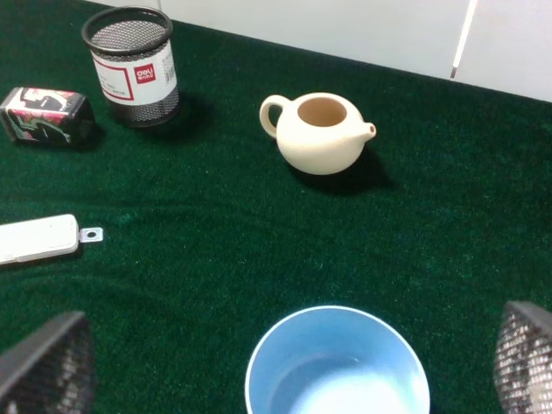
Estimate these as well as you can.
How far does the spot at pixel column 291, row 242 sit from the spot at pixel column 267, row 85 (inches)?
9.7 in
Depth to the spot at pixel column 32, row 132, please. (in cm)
56.0 cm
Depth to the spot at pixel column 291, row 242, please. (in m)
0.480 m
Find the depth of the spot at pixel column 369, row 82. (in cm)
65.2 cm
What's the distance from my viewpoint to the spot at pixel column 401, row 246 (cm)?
47.7 cm
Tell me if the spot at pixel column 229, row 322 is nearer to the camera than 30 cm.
No
